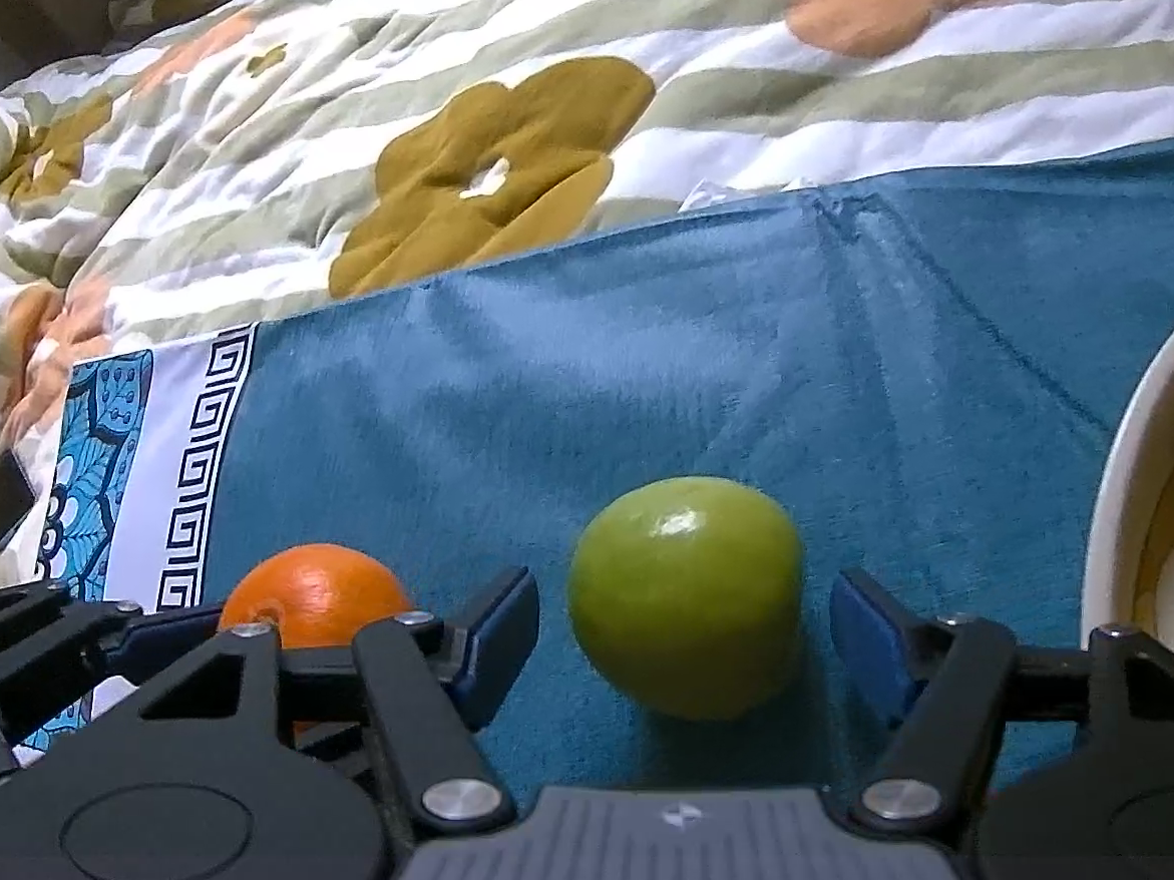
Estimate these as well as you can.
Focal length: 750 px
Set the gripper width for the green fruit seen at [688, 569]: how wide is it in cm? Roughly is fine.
~4 cm
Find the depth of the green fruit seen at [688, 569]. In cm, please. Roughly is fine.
~12 cm
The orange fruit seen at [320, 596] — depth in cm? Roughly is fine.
~16 cm
